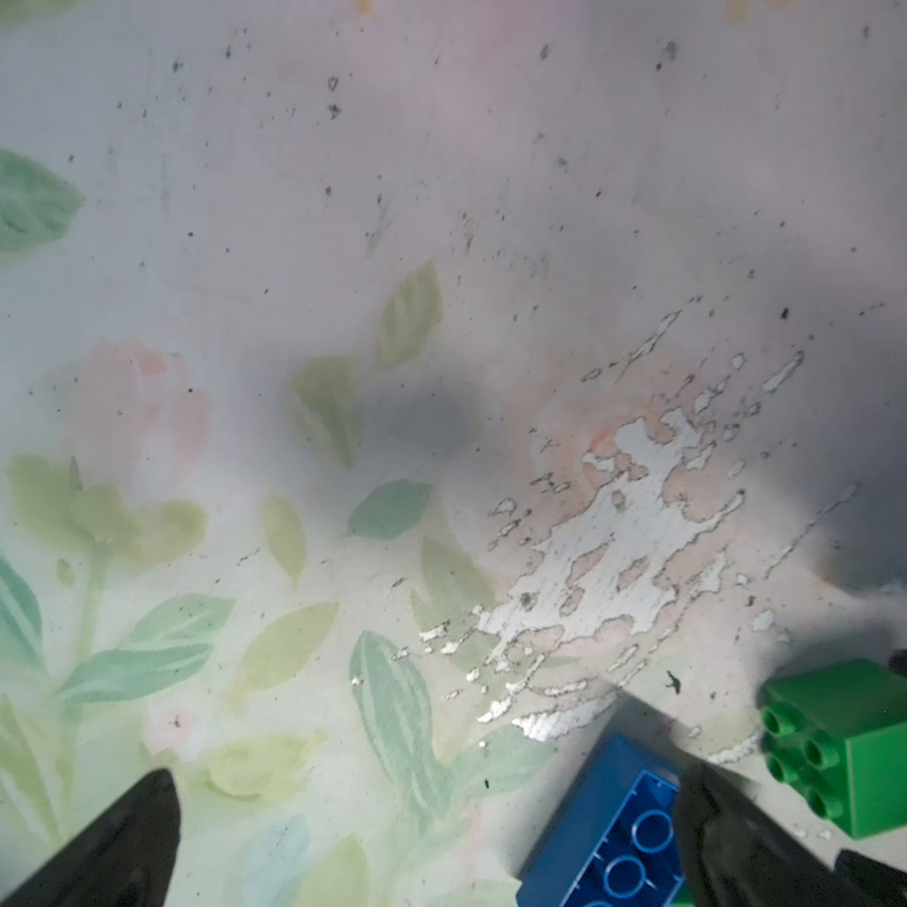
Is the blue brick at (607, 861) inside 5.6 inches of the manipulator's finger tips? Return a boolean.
True
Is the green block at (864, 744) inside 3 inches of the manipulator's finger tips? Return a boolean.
False
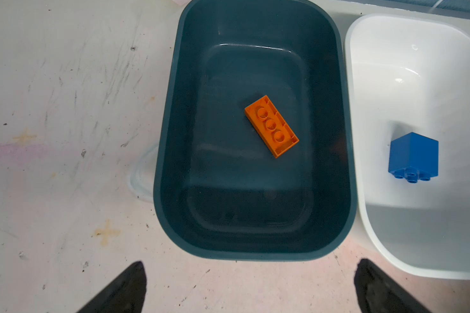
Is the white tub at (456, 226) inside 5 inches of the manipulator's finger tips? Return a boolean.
False
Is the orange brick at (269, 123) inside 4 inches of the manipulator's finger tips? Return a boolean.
False
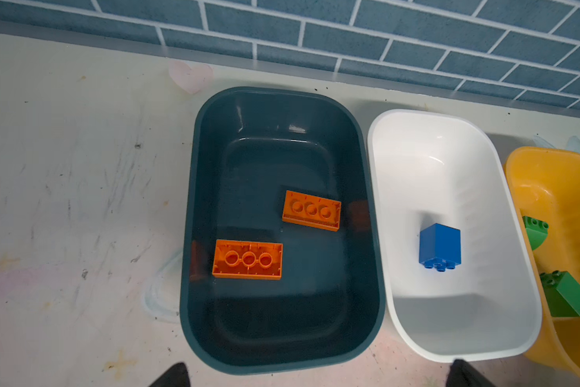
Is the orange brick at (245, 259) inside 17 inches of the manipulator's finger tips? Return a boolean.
True
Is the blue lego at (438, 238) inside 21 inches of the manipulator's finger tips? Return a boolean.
True
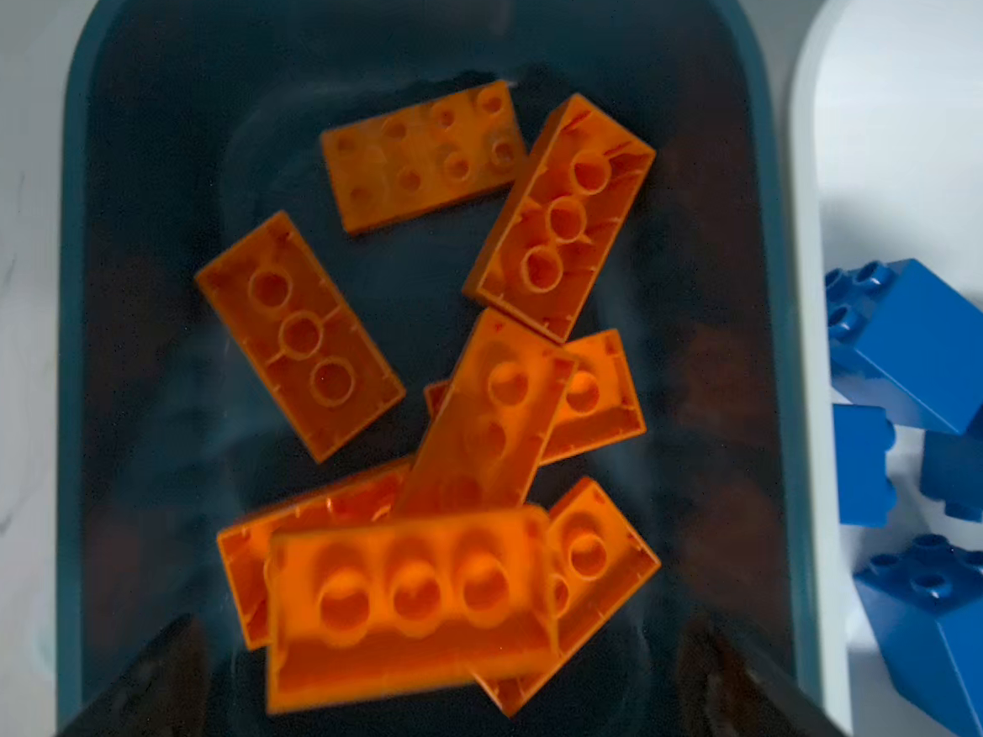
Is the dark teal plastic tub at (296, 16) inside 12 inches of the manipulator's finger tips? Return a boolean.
True
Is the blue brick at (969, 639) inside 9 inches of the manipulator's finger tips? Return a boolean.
True
